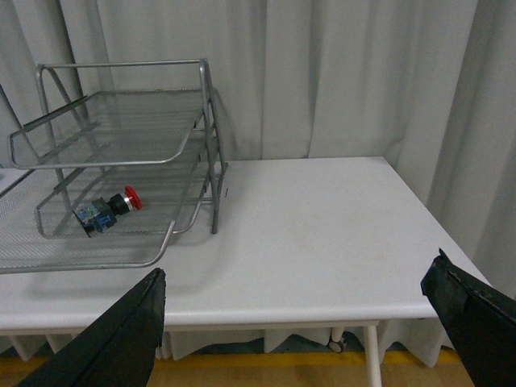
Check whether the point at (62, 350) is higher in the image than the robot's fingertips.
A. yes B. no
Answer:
B.
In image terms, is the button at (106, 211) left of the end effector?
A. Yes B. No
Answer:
A.
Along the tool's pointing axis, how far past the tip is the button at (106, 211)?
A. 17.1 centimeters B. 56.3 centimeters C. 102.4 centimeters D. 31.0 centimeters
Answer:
D.
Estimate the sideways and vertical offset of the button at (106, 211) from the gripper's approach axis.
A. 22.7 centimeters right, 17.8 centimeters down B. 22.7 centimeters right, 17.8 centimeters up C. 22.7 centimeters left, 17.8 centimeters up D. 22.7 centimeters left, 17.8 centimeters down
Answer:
D.
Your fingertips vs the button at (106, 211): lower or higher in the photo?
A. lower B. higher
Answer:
A.
